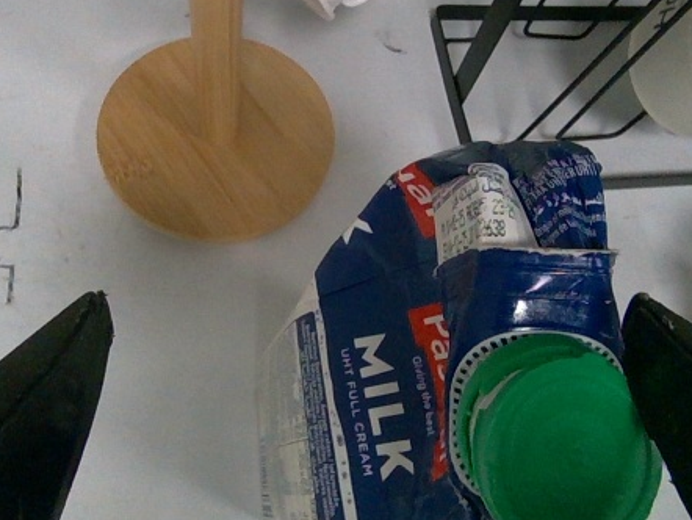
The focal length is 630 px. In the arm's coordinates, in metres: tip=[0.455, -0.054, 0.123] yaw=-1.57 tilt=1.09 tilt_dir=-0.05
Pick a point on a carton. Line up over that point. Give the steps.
Carton: pixel (376, 411)
Where the gripper would land: (267, 450)
Gap right in the image ≈ 0.024 m
Gap up in the image ≈ 0.000 m
Image right, in the arm's axes = (cos(yaw), sin(yaw)) = (cos(-1.57), sin(-1.57)) = (0.001, -1.000)
Image up, in the arm's axes = (-sin(yaw), cos(yaw)) = (1.000, 0.001)
Move = gap right × image right + gap up × image up = 0.024 × (0.001, -1.000) + 0.000 × (1.000, 0.001) = (0.000, -0.024) m
Goal = tip + move = (0.455, -0.054) + (0.000, -0.024) = (0.455, -0.078) m
Length of the move = √(0.000² + (-0.024)²) = 0.024 m
Lined up before the move (within 0.02 m)? 0.024 ≥ 0.02, so no
